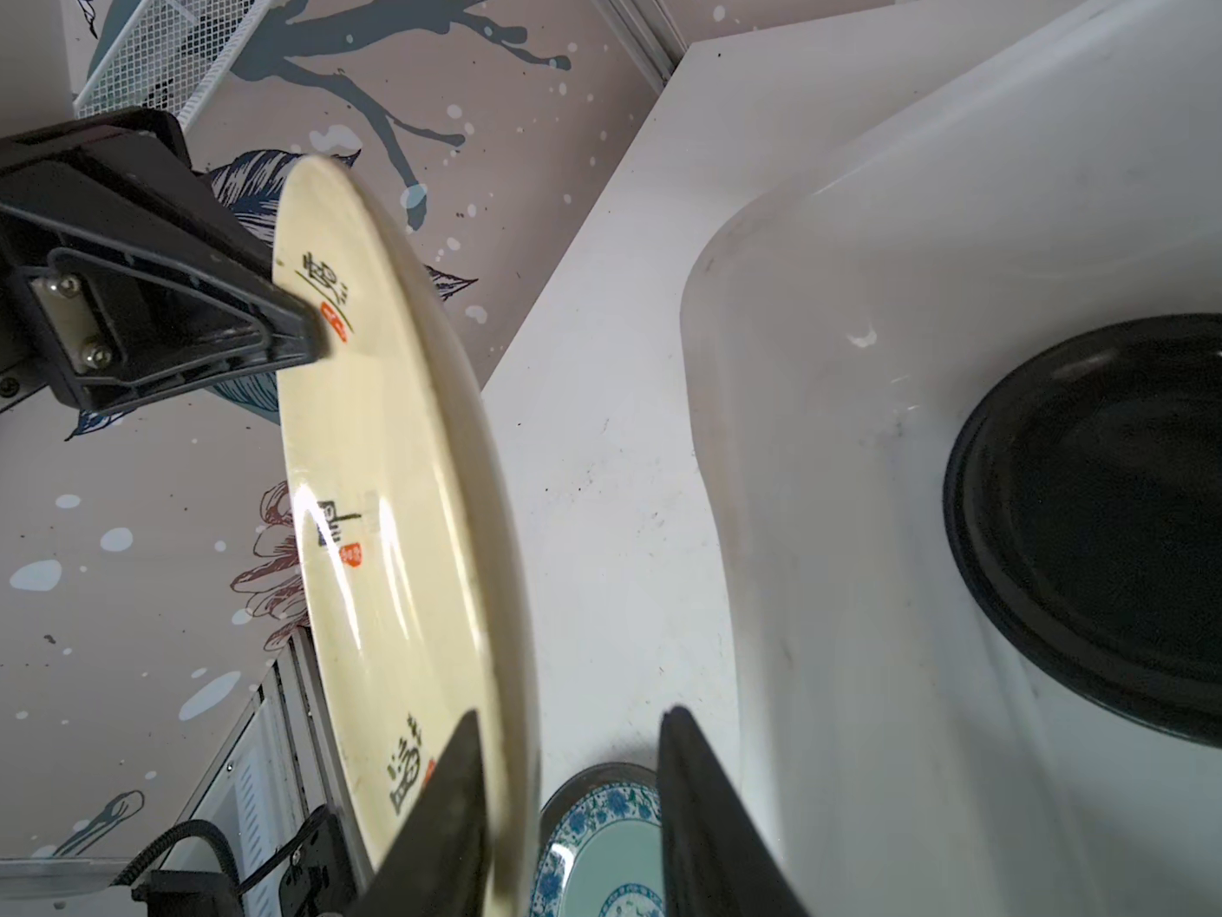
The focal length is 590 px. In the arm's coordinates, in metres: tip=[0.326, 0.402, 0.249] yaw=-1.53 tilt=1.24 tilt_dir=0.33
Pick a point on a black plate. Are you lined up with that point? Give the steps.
Black plate: at (1188, 538)
Where the gripper would land if lowered straight down: (836, 800)
Offset right in the image ≈ 0.115 m
Offset up in the image ≈ 0.075 m
Image right, in the arm's axes = (cos(yaw), sin(yaw)) = (cos(-1.53), sin(-1.53)) = (0.041, -0.999)
Image up, in the arm's axes = (-sin(yaw), cos(yaw)) = (0.999, 0.041)
Move = offset right × image right + offset up × image up = 0.115 × (0.041, -0.999) + 0.075 × (0.999, 0.041) = (0.080, -0.112) m
Goal = tip + move = (0.326, 0.402) + (0.080, -0.112) = (0.406, 0.290) m
Distance to move = √(0.080² + (-0.112)²) = 0.138 m
Lined up (within 0.02 m)? 0.138 ≥ 0.02, so no
